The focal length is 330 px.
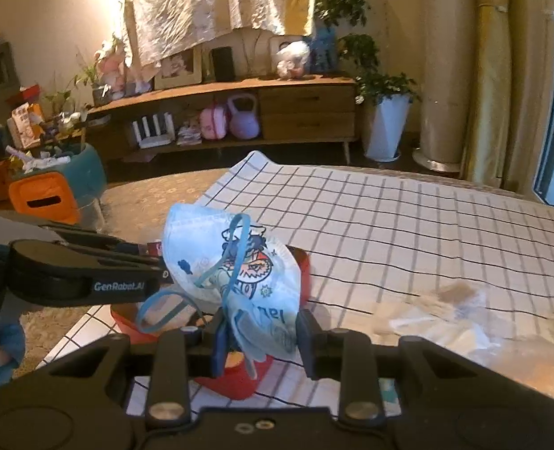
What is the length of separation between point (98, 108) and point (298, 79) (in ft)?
4.11

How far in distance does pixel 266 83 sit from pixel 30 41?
1900 millimetres

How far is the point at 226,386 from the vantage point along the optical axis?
0.954 ft

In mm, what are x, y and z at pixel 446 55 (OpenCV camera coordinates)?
(865, -870, 1378)

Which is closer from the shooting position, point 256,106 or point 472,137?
point 472,137

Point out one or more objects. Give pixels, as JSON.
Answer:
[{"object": "red tray", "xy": [304, 269]}]

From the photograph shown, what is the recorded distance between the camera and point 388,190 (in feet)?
2.07

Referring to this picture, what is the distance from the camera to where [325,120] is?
67.80 inches

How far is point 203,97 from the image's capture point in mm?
1790

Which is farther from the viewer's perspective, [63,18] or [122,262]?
[63,18]

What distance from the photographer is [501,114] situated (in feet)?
4.25

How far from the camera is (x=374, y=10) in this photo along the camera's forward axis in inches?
59.04

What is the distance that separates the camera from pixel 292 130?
177.0 centimetres

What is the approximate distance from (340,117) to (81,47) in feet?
5.90

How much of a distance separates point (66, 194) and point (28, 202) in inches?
4.49

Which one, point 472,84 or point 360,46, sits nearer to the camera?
point 472,84

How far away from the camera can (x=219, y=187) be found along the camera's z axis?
674 mm

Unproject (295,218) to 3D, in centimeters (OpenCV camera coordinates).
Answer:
(3.2, -1.2, 57.5)
